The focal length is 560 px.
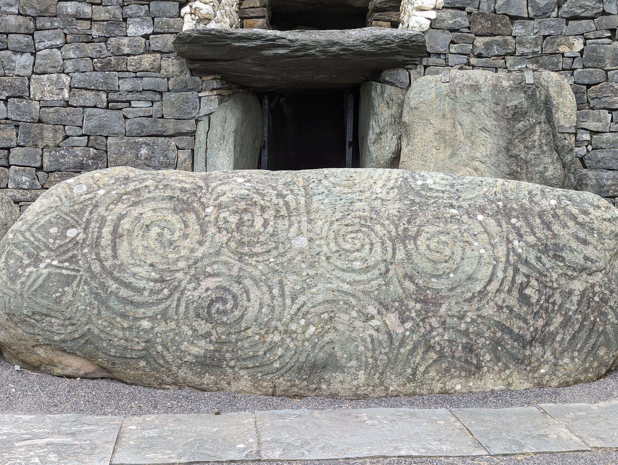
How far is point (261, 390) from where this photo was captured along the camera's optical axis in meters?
2.46

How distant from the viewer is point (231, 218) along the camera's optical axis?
2559 millimetres

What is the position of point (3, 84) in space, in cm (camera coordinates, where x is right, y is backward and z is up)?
(-311, -567, 151)

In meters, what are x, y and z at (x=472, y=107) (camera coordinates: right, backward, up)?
(1.55, -5.29, 1.19)

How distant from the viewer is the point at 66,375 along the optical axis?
2543 mm

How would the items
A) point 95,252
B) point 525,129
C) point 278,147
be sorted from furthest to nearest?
1. point 278,147
2. point 525,129
3. point 95,252

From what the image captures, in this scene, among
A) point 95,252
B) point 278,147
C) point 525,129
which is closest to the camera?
point 95,252

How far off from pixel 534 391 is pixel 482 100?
11.3 ft

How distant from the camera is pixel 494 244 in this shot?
257 centimetres

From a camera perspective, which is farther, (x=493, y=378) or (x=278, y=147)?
(x=278, y=147)

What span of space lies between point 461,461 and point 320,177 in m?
1.42

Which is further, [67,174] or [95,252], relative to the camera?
[67,174]

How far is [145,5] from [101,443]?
4870 mm

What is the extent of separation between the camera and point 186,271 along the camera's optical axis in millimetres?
2471

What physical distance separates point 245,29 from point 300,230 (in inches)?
130

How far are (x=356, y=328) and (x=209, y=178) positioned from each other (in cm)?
101

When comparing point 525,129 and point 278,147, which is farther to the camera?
point 278,147

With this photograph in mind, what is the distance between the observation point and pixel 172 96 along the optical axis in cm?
572

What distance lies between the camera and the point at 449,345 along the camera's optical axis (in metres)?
2.47

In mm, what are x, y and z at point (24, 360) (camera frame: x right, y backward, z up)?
(-1316, -2582, -594)

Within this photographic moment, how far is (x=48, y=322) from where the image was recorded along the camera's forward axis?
2.45 m

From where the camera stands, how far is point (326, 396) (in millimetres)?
2469

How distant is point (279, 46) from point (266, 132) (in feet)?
4.87
